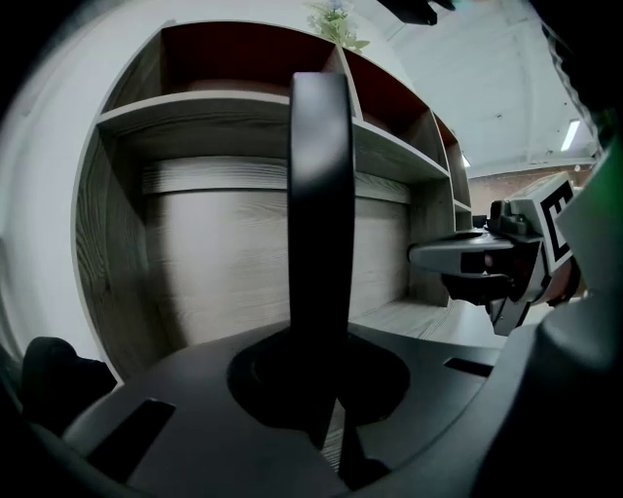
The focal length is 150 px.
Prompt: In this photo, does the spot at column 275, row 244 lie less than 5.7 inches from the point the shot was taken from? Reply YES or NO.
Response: NO

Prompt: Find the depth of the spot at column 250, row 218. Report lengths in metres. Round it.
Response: approx. 0.23 metres

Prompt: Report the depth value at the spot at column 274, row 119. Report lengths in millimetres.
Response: approx. 129 millimetres

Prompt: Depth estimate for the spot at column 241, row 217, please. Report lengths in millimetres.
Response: approx. 222 millimetres

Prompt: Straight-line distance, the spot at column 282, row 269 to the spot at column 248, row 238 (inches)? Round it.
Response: approx. 3 inches

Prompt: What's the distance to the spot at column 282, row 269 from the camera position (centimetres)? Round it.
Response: approx. 26 centimetres

